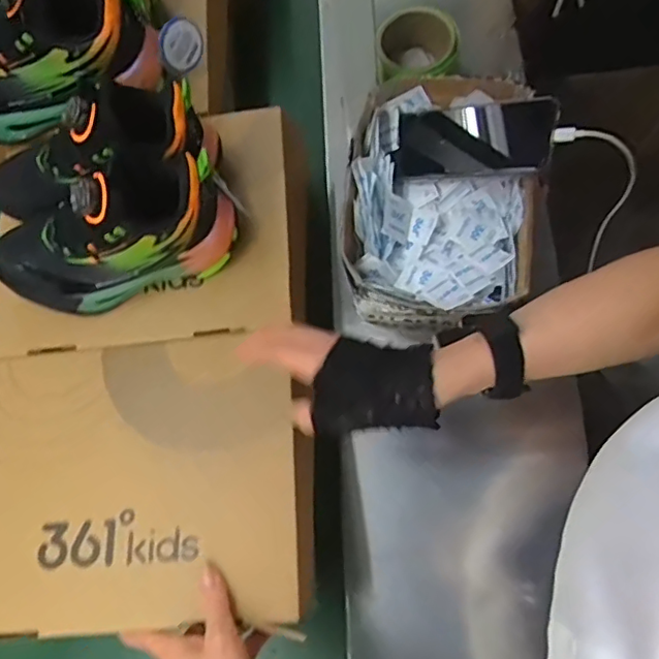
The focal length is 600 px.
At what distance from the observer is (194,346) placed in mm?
551

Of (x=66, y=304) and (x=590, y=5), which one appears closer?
(x=66, y=304)

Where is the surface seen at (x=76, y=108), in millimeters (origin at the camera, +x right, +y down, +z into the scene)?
(-211, -184, 498)

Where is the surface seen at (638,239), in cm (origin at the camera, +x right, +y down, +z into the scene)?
(56.3, -16.5, 108.8)

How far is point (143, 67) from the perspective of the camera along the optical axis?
1.901ft

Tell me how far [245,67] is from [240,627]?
2.165 feet

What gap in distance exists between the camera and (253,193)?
1.919ft

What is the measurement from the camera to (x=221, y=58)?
2.284ft

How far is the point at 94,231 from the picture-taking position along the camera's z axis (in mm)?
494

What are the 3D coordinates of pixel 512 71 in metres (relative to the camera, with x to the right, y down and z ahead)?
(0.209, -0.293, 0.681)

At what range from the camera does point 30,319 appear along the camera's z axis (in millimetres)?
573

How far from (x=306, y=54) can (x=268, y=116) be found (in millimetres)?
190

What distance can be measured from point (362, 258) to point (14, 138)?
1.291 ft

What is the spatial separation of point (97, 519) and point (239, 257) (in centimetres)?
26.1

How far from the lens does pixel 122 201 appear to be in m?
0.480

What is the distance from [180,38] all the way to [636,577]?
1.910ft

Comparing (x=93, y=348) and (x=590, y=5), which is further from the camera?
(x=590, y=5)

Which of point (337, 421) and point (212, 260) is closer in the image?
point (337, 421)

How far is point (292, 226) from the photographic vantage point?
22.90 inches

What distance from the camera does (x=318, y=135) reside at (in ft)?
2.333

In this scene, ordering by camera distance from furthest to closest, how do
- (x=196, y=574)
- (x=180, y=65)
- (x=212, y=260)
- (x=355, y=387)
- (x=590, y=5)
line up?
(x=590, y=5)
(x=180, y=65)
(x=212, y=260)
(x=196, y=574)
(x=355, y=387)

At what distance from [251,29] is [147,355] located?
484mm

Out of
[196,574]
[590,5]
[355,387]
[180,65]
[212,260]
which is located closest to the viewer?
[355,387]
